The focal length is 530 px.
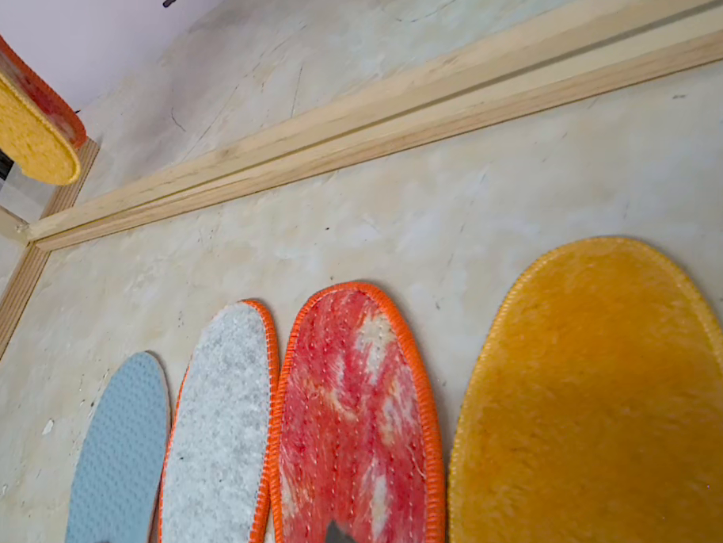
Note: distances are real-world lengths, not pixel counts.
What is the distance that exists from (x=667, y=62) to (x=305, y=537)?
0.217 metres

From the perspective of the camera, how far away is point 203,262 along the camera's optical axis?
34.9 cm

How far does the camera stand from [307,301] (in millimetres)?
267

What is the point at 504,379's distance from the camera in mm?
208

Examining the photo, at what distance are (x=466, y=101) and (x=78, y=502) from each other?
296 millimetres

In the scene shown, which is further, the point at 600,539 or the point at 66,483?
the point at 66,483

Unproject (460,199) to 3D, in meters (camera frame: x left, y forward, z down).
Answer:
(-0.041, 0.264, -0.031)

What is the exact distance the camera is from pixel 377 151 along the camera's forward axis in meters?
0.299

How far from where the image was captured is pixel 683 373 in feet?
0.605

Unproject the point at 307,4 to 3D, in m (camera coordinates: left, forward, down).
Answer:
(0.048, 0.443, -0.206)

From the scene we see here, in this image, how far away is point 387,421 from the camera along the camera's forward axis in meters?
0.220

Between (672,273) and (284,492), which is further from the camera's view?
(284,492)

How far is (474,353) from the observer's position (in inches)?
8.83

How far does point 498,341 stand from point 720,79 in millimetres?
116

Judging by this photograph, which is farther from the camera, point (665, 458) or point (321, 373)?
point (321, 373)

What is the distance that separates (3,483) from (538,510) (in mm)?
372

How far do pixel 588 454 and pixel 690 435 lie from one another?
0.025m

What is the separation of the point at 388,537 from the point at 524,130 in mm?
172

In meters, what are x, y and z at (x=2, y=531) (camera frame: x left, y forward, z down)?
(0.250, 0.325, 0.172)

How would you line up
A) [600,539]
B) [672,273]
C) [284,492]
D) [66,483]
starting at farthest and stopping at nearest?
[66,483], [284,492], [672,273], [600,539]

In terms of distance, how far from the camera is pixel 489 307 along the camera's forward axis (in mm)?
231

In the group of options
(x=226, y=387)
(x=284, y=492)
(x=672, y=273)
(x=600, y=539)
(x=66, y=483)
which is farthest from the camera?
(x=66, y=483)

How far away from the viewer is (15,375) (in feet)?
1.390
